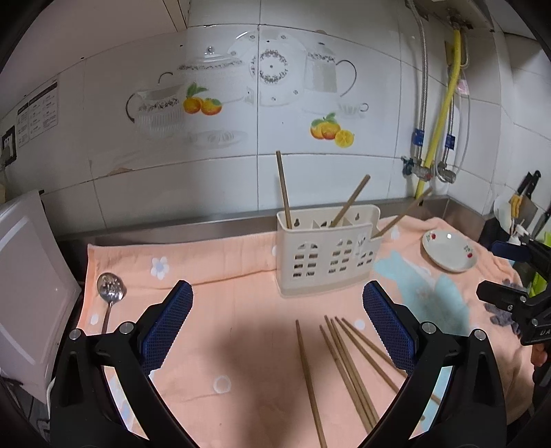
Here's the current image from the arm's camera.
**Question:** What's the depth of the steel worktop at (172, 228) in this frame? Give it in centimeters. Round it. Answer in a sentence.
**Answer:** The distance between the lens and the steel worktop at (172, 228) is 35 centimeters.

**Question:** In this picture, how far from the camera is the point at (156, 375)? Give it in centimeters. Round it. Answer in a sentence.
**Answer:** From the viewpoint of this photo, the point at (156, 375) is 21 centimeters away.

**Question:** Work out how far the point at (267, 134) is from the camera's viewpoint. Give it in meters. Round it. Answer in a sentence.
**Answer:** The z-distance from the camera to the point at (267, 134) is 0.35 meters.

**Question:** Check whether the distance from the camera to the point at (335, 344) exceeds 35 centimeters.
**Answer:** No.

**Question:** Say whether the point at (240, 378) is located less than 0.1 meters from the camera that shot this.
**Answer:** No.

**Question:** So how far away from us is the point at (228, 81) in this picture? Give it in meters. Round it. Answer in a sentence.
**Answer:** The distance from the camera to the point at (228, 81) is 0.29 meters.

